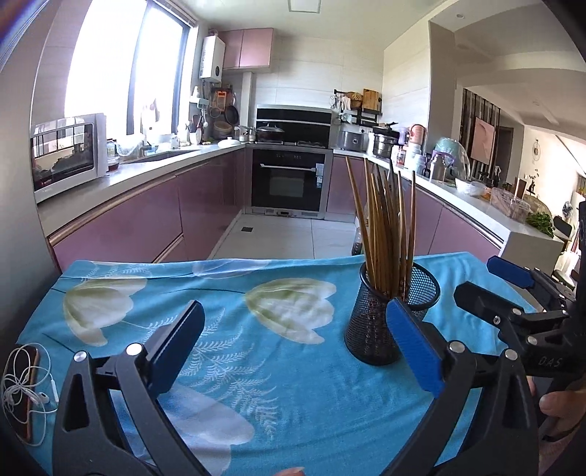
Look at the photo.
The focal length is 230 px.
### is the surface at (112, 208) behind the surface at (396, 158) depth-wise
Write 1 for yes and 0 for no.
0

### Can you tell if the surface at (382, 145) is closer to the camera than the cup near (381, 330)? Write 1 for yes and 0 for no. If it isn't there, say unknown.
0

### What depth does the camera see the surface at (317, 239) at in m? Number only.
2.118

